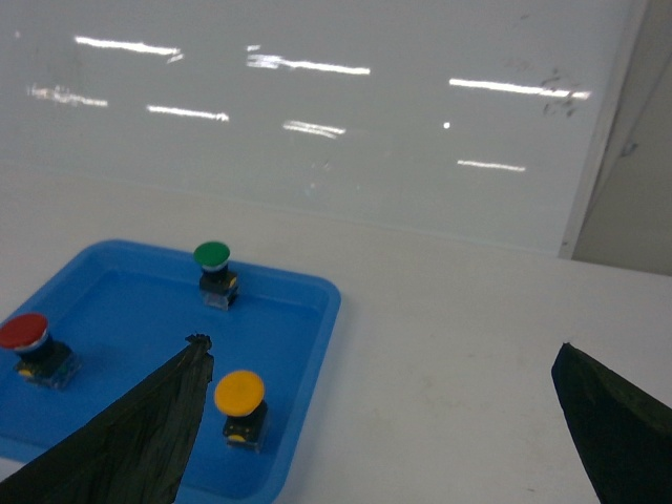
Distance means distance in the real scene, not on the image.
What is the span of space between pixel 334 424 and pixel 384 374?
7.6 cm

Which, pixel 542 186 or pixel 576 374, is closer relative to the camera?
pixel 576 374

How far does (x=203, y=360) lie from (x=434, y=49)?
57.1 cm

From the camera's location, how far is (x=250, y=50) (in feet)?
1.954

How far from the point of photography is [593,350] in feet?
1.553

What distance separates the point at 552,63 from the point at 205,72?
1.579 ft

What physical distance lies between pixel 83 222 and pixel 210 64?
0.968 feet

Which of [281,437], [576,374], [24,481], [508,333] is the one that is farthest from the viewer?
[508,333]

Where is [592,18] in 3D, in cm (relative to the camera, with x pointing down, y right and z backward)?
(-30.3, 30.8, -51.9)

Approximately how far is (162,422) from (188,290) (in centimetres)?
45.3

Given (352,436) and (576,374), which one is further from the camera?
(352,436)

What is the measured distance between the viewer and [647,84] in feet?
1.674

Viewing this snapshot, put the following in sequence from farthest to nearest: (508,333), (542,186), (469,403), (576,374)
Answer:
(542,186) > (508,333) > (469,403) > (576,374)

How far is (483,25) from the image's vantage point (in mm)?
537

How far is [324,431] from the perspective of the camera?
385 millimetres

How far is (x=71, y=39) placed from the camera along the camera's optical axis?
25.33 inches

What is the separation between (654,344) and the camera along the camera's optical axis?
48.3 cm

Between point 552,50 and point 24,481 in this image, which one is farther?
point 552,50

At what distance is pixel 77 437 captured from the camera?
6.8cm

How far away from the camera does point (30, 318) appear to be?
370 mm

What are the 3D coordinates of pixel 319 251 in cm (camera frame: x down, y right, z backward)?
(-1.5, -3.3, -57.8)

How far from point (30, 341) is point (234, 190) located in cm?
37.4

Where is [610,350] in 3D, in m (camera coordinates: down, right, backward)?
(0.099, 0.301, -0.475)
